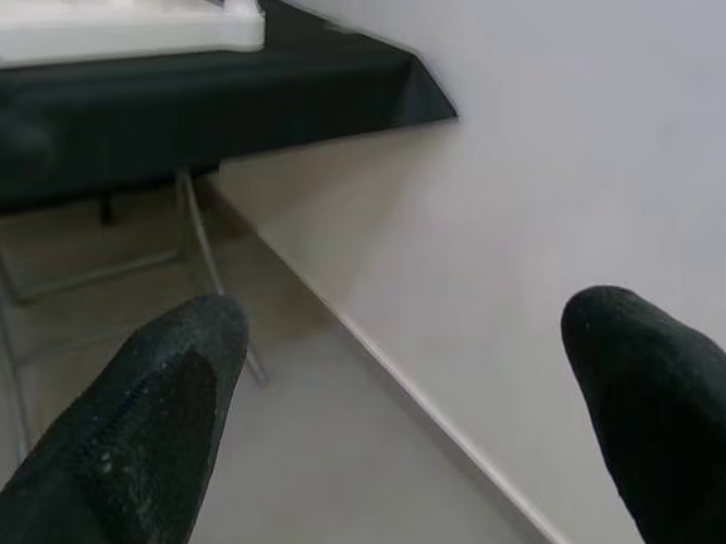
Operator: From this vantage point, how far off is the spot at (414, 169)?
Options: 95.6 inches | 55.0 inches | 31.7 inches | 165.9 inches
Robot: 31.7 inches
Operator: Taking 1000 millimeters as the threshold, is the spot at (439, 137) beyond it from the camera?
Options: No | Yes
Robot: No
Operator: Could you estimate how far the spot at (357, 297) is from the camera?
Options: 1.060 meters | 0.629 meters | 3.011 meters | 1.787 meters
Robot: 1.060 meters
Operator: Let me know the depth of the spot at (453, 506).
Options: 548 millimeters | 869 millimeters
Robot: 869 millimeters
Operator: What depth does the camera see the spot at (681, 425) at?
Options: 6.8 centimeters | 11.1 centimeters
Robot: 6.8 centimeters
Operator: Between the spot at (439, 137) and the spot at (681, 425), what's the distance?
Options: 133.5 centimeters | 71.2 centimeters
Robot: 71.2 centimeters
